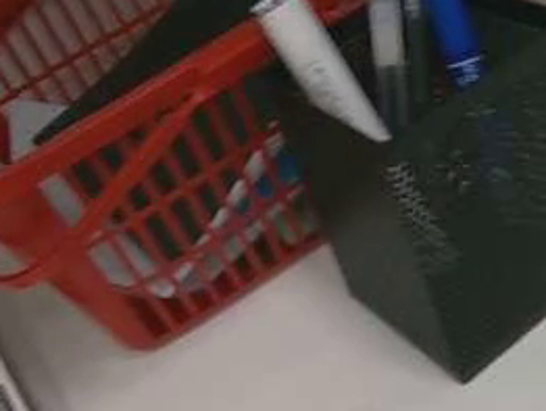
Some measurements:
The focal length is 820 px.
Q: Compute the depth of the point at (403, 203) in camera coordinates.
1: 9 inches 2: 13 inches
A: 1
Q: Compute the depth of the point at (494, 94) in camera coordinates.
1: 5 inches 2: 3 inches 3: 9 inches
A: 3
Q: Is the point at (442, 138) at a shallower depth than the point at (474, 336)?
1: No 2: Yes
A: 2
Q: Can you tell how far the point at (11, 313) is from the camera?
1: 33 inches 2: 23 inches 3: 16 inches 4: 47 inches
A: 3
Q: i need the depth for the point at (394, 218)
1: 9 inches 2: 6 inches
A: 1
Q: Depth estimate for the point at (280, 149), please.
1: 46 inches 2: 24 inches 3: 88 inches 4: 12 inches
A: 4
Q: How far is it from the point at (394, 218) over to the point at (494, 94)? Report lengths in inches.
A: 2 inches
